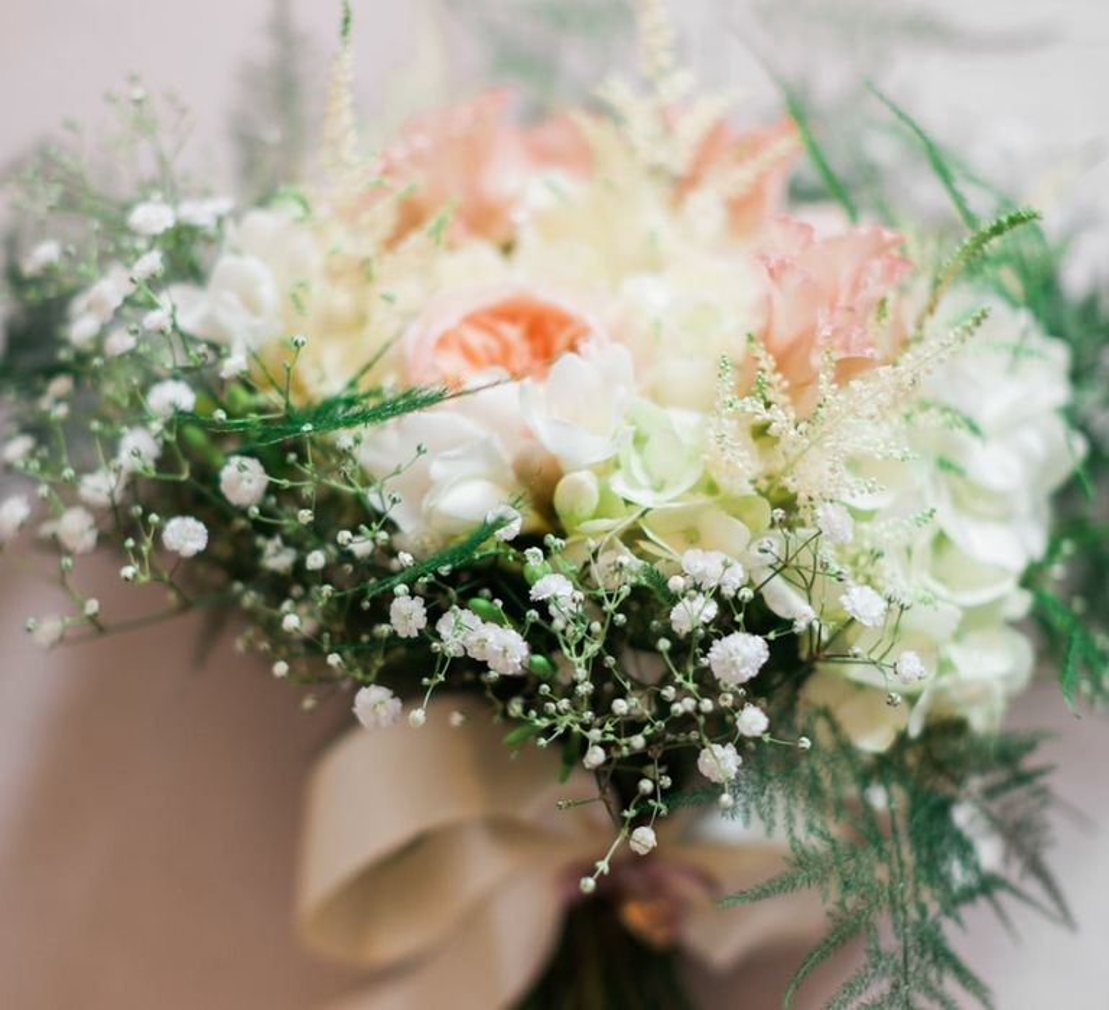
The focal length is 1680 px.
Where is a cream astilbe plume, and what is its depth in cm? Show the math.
Position in the image: (839, 419)
Edge pixels: (732, 468), (986, 315)
Span in pixels = √((986 − 732)² + (468 − 315)²) = 297 px
Real span ≈ 6.9 cm
Distance from the camera = focal length × real span / span in pixels = 1680 × 6.9 / 297 = 39.0 cm
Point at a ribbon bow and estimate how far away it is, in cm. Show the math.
Position in the image: (494, 867)
Edge pixels: (303, 846), (810, 902)
Span in pixels = √((810 − 303)² + (902 − 846)²) = 510 px
Real span ≈ 15.8 cm
Distance from the camera = focal length × real span / span in pixels = 1680 × 15.8 / 510 = 52.0 cm
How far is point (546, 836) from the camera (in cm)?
51.9
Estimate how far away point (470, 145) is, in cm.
47.8
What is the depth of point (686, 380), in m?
0.425
